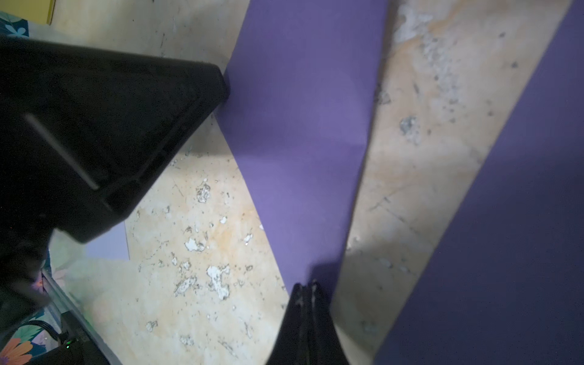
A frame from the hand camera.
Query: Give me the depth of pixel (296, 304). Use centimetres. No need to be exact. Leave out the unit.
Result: 8
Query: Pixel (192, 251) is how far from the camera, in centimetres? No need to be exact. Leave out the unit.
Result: 15
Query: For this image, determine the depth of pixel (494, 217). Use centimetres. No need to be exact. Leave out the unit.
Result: 6
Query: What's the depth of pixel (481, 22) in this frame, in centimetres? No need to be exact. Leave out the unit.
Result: 6
